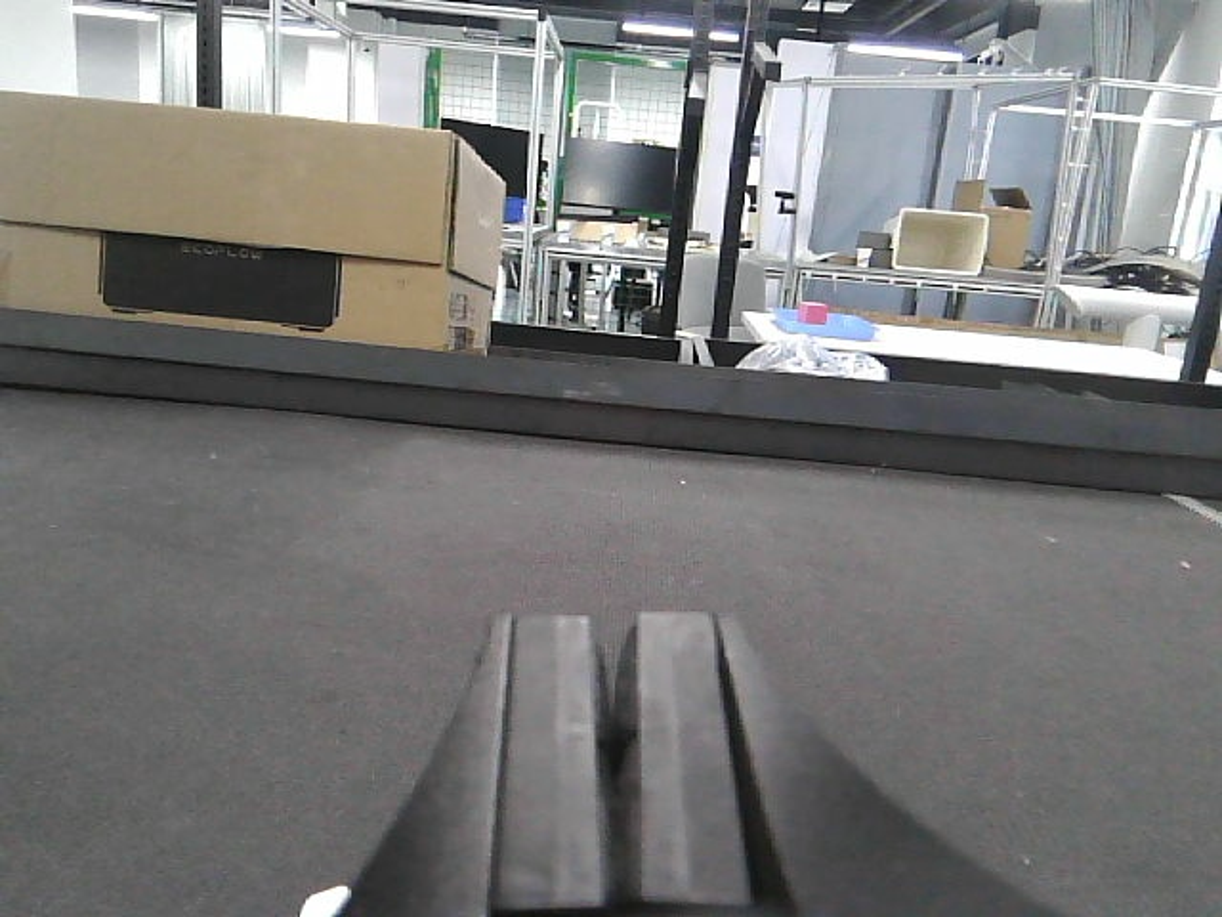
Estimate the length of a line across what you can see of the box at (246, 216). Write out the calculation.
Actual size ~ 21.1 cm
Edges: (235, 330), (256, 115)
Size in pixels = sqrt((256 - 235)**2 + (330 - 115)**2) = 216 px
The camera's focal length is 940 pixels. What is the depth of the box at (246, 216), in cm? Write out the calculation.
Distance = focal length * actual size / size in pixels = 940 * 21.1 / 216 = 91.8 cm
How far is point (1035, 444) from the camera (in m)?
0.917
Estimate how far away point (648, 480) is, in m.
0.824
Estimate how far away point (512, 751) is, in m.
0.087
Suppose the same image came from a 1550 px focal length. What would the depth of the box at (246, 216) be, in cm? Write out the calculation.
Distance = focal length * actual size / size in pixels = 1550 * 21.1 / 216 = 151.4 cm
